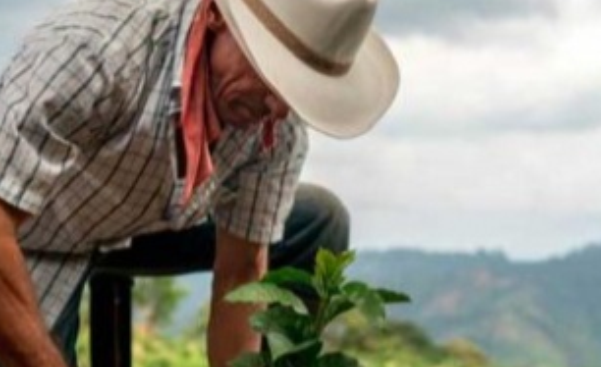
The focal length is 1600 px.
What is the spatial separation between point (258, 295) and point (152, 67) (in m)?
0.71

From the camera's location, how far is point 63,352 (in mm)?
4432

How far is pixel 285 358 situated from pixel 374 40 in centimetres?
99

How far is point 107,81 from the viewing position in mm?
3575

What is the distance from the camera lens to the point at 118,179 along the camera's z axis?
3887 mm

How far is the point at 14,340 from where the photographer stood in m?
3.43

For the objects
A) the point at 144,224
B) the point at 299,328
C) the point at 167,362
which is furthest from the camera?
the point at 167,362

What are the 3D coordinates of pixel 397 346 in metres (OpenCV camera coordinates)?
(1.71, 2.88, 28.33)

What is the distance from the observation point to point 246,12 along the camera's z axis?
11.3ft

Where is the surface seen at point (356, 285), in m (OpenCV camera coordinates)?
(0.12, 0.21, 3.36)

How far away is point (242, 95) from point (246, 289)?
0.52 meters

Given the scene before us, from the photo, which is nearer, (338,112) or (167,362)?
(338,112)

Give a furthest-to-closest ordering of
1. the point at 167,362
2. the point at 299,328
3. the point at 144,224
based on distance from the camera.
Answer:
the point at 167,362, the point at 144,224, the point at 299,328

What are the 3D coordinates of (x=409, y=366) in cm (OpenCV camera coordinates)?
(106, 178, 1567)

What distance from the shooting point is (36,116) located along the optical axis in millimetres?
3495

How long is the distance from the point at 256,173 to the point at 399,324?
2810cm

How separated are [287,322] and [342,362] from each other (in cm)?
14

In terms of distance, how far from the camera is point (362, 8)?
3497mm

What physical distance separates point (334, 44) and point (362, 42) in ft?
0.36

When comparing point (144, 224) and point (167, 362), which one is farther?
point (167, 362)

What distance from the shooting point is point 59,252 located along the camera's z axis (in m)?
4.18

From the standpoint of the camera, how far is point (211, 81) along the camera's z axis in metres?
3.59

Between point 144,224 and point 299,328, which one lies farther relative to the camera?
point 144,224
